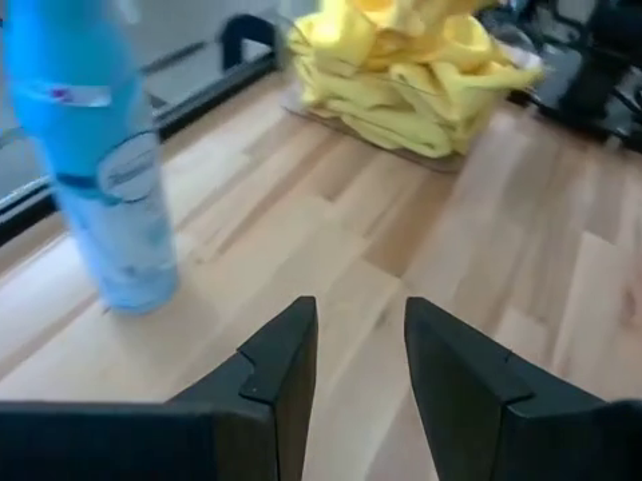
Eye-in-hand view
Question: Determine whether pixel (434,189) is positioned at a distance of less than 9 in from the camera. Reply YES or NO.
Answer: NO.

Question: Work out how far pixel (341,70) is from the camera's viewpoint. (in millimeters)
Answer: 448 mm.

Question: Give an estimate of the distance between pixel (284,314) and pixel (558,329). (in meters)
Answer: 0.335 m.

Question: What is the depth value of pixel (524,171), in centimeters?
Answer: 49.4 cm.

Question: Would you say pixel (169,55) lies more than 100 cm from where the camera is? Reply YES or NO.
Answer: YES.

